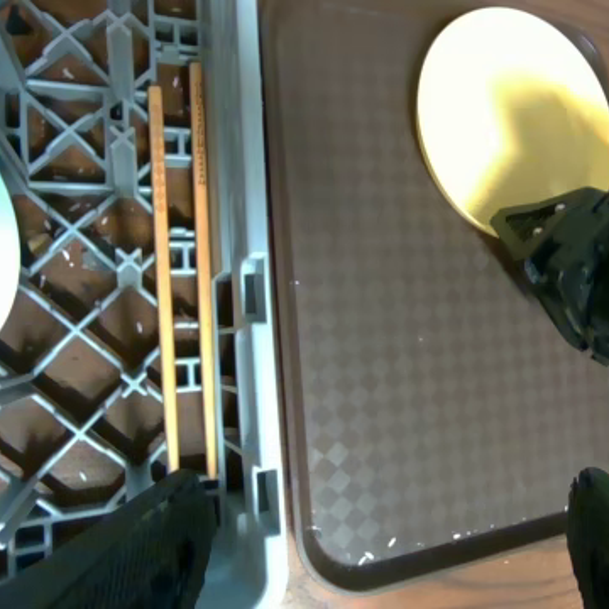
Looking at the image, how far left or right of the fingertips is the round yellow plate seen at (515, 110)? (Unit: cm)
10.7 cm to the right, more or less.

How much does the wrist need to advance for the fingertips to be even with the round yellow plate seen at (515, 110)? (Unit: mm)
Looks like 392 mm.

